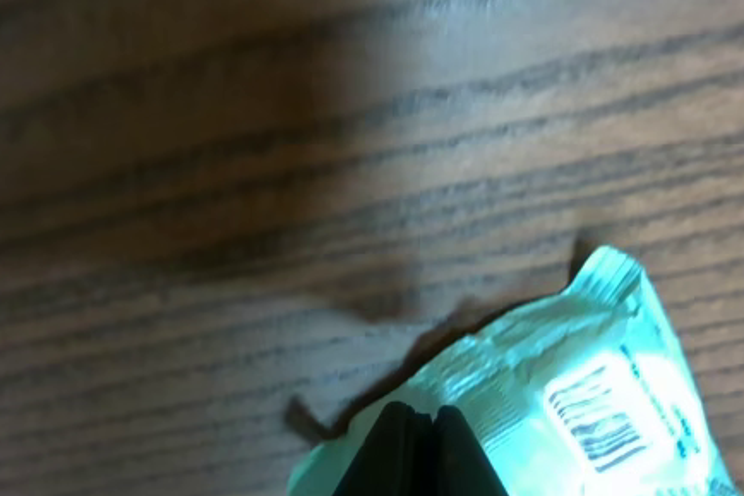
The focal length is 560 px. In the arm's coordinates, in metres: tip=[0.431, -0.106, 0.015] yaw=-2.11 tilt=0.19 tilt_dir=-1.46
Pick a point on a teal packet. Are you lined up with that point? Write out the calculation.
Teal packet: pixel (566, 381)
Going straight down, the gripper lands at: (401, 365)
Error right in the image ≈ 0.029 m
Error up in the image ≈ 0.004 m
Image right, in the arm's axes = (cos(yaw), sin(yaw)) = (cos(-2.11), sin(-2.11)) = (-0.513, -0.858)
Image up, in the arm's axes = (-sin(yaw), cos(yaw)) = (0.858, -0.513)
Move = error right × image right + error up × image up = 0.029 × (-0.513, -0.858) + 0.004 × (0.858, -0.513) = (-0.011, -0.027) m
Target = tip + move = (0.431, -0.106) + (-0.011, -0.027) = (0.420, -0.133) m
Distance to move = √((-0.011)² + (-0.027)²) = 0.029 m
Lined up (within 0.02 m)? 0.029 ≥ 0.02, so no
